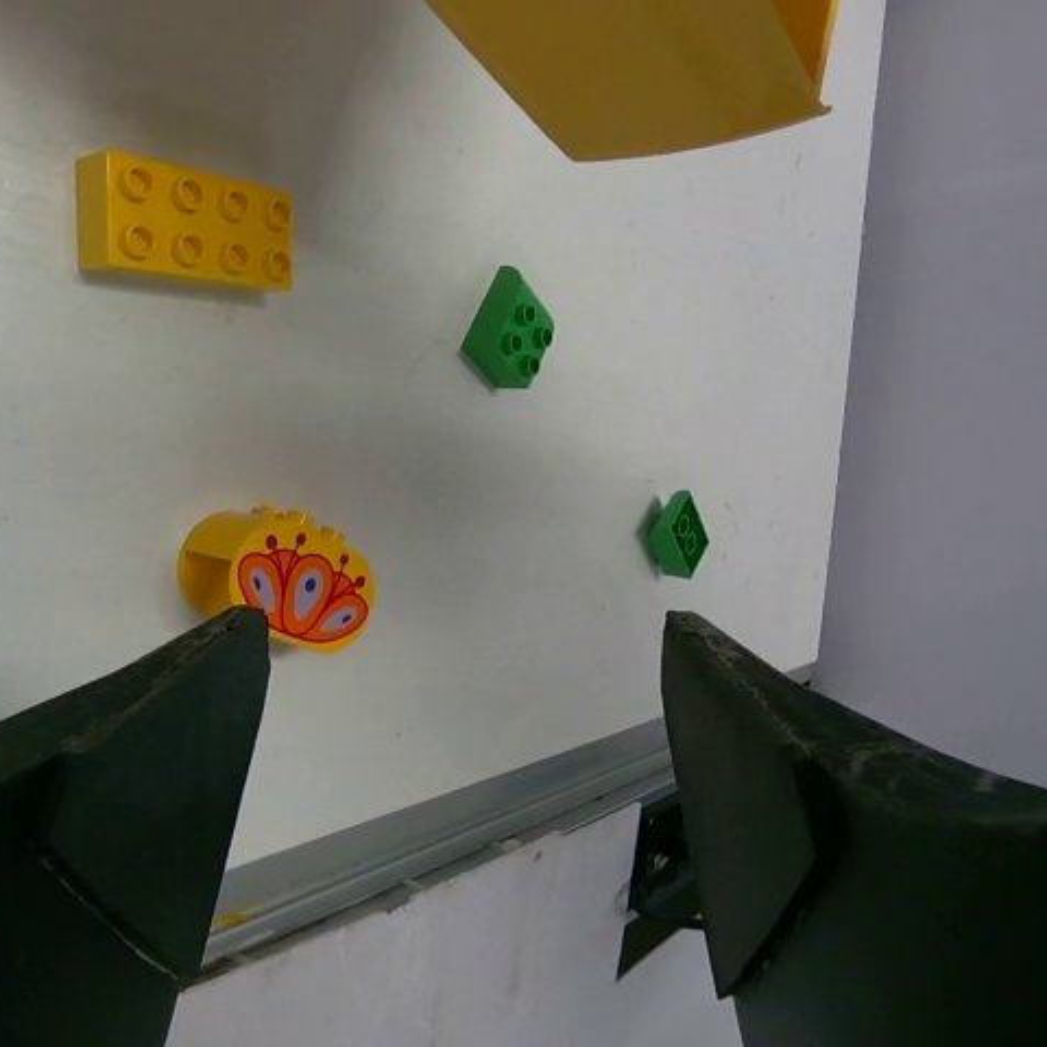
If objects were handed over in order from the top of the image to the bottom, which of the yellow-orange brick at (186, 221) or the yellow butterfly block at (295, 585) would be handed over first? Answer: The yellow-orange brick.
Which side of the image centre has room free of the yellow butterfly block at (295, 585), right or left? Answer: Right.
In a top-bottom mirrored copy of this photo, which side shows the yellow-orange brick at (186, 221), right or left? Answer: Left.
